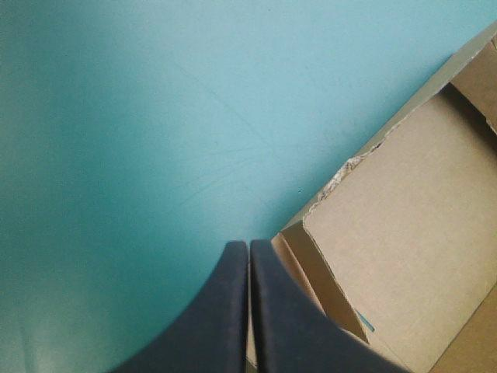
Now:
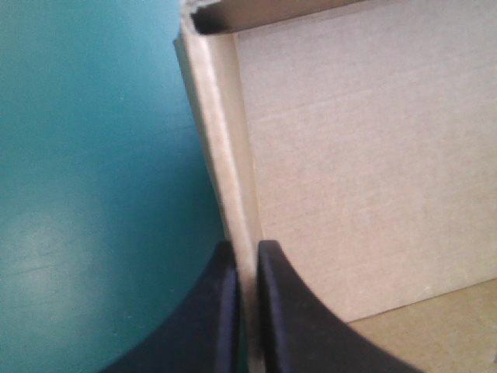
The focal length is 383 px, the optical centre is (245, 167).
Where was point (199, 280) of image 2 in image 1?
on the gripper
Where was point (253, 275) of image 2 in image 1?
moved
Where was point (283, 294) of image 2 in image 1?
on the gripper
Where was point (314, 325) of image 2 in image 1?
on the gripper
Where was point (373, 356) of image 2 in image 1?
on the gripper
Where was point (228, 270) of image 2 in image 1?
on the gripper
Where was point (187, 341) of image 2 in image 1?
on the gripper
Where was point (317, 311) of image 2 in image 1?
on the gripper
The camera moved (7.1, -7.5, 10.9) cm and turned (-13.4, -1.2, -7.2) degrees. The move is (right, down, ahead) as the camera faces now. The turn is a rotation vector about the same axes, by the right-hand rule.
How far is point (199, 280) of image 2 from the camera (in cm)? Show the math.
Match in image 1: it moves with the camera, so can't triangulate
Depth ≈ 9.3 cm
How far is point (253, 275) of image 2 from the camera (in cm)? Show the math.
Match in image 1: it moved, so can't triangulate
Depth ≈ 10.5 cm
